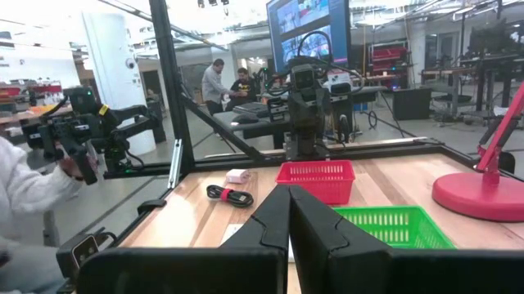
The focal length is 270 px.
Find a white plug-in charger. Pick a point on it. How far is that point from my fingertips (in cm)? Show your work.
Where the fingertips would meet: pixel (289, 193), depth ≈ 10.9 cm
White plug-in charger: pixel (237, 175), depth ≈ 68.1 cm
Forward = object depth - fingertip depth = 68.1 - 10.9 = 57.2 cm
Right of the fingertips ≈ -7.7 cm
Down from the fingertips ≈ 5.2 cm
Total distance = sqrt(forward^2 + right^2 + down^2) = sqrt(57.2^2 + (-7.7)^2 + 5.2^2) = 57.9 cm
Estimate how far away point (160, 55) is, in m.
0.722
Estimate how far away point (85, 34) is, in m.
2.617
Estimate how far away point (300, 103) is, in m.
0.573
